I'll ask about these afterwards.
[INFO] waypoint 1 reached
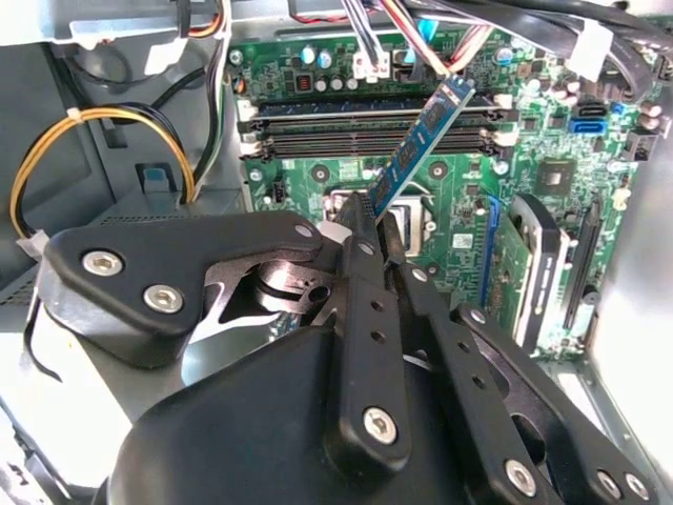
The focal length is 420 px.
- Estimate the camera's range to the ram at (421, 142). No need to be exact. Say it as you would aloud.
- One hundred fifty-eight millimetres
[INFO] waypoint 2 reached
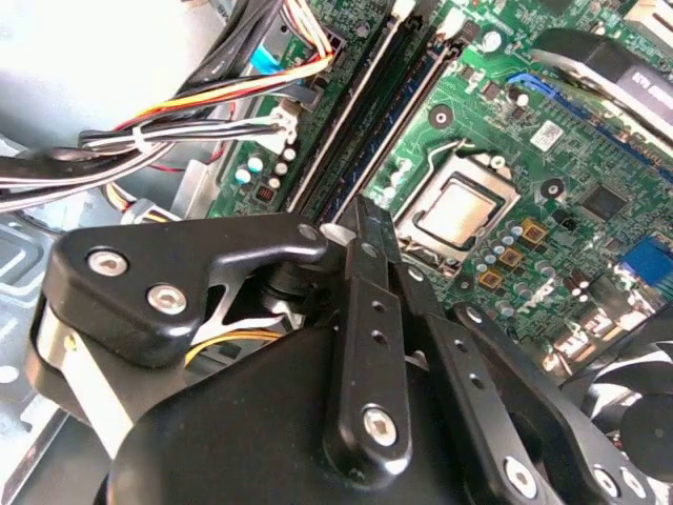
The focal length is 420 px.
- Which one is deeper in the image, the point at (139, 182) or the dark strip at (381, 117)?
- The point at (139, 182)
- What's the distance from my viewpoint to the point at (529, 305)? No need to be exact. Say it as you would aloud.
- Two hundred sixty-seven millimetres
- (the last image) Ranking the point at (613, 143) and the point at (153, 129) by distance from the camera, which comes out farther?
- The point at (613, 143)
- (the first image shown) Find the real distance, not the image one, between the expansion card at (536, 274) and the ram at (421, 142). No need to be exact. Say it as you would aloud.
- One hundred five millimetres
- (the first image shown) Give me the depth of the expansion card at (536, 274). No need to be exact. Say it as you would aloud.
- Two hundred fourteen millimetres
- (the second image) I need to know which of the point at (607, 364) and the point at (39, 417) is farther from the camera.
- The point at (607, 364)
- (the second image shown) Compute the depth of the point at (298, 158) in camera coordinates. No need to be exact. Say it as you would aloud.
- Two hundred twelve millimetres
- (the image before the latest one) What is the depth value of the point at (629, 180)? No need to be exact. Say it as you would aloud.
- Two hundred fifty-three millimetres
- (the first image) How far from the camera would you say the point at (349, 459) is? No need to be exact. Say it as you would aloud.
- Sixty-two millimetres
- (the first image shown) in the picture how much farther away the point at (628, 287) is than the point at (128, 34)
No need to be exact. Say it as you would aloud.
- One hundred twenty-six millimetres
